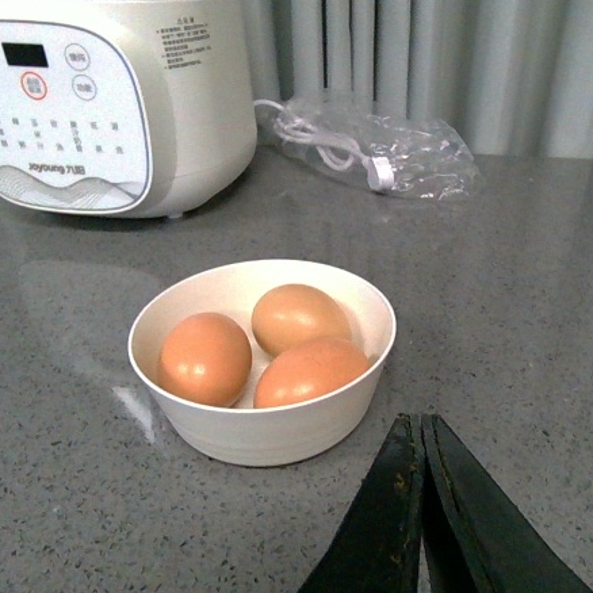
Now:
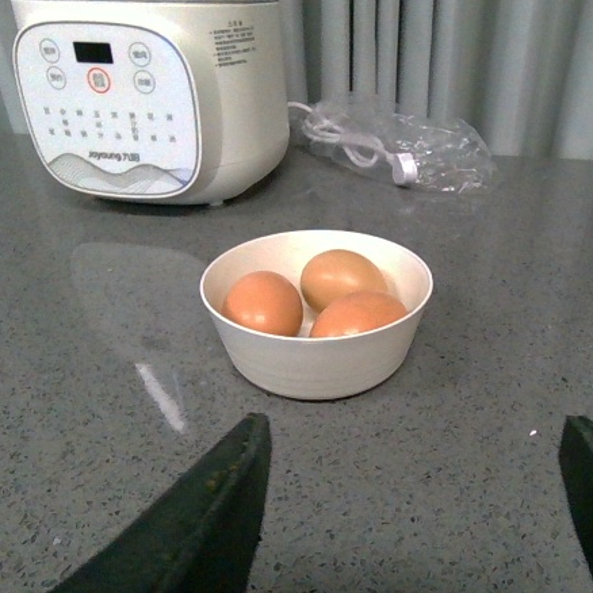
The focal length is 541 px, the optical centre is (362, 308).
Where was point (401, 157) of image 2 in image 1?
[376, 162]
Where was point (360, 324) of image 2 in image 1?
[312, 385]
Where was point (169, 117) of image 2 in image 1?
[115, 126]
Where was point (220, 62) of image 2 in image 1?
[169, 64]
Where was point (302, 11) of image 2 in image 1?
[271, 1]
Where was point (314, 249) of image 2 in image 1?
[267, 283]
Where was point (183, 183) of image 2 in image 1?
[134, 197]
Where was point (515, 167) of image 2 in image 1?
[499, 168]
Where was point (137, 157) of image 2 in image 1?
[82, 170]
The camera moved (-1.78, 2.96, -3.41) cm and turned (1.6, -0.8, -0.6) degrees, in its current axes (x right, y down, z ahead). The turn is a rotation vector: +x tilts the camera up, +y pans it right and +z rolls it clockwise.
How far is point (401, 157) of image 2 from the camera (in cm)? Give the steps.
Same point in image 1: (376, 162)
Lens distortion: small
Corrected for the turn = (376, 162) rotated by (-1.6, 0.8, 0.6) degrees = (385, 178)
Shift in y = 178 - 157 = 21 px
Pixels from centre = 178 - 308 = -130 px
Depth = (focal length * move down - pixels from centre * move ahead) / shift = (541 * 2.96 - (-130) * (-3.41)) / 21 = (1601.36 - 443.3) / 21 = 1158.06 / 21 = 55.1 cm
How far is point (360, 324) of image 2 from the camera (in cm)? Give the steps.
Same point in image 1: (312, 385)
Lens distortion: small
Corrected for the turn = (312, 385) rotated by (-1.6, 0.8, 0.6) degrees = (319, 400)
Shift in y = 400 - 324 = 76 px
Pixels from centre = 400 - 308 = 92 px
Depth = (focal length * move down - pixels from centre * move ahead) / shift = (541 * 2.96 - 92 * (-3.41)) / 76 = (1601.36 - (-313.72)) / 76 = 1915.08 / 76 = 25.2 cm
